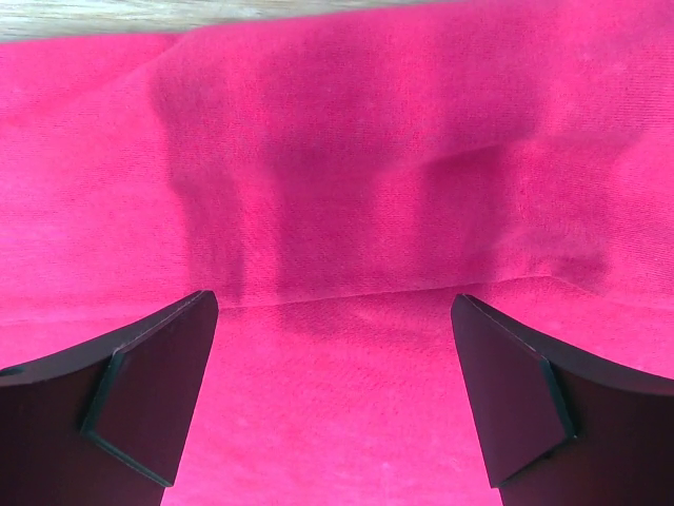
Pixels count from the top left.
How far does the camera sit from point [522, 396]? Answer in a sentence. The camera is 0.092 m from point [522, 396].
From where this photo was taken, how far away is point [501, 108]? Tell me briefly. Close to 0.129 m.
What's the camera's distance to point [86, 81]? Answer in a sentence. Its depth is about 0.141 m.
